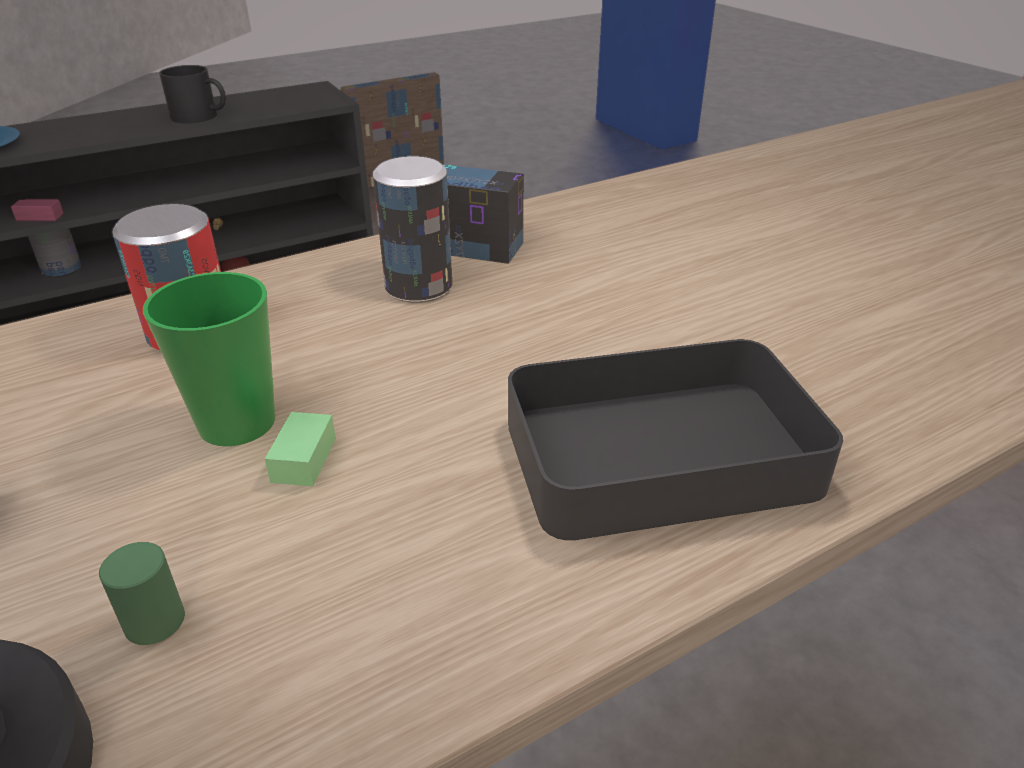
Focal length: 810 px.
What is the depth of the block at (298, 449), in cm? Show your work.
Real span ≈ 5.6 cm
Opposite edges: (283, 483), (316, 414)
Apparent span = √((316 − 283)² + (483 − 414)²) = 76 px
Depth = focal length × real span ÷ apparent span = 810 × 5.6 ÷ 76 = 59.7 cm
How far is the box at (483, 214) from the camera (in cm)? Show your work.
Real span ≈ 9.1 cm
Opposite edges: (483, 169), (483, 259)
Apparent span = 259 − 169 = 90 px
Depth = focal length × real span ÷ apparent span = 810 × 9.1 ÷ 90 = 81.9 cm
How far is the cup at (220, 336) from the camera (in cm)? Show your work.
Real span ≈ 12.6 cm
Opposite edges: (193, 275), (265, 433)
Apparent span = √((265 − 193)² + (433 − 275)²) = 174 px
Depth = focal length × real span ÷ apparent span = 810 × 12.6 ÷ 174 = 58.7 cm
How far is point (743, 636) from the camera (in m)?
1.406
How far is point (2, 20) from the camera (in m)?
3.513
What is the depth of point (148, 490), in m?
0.559
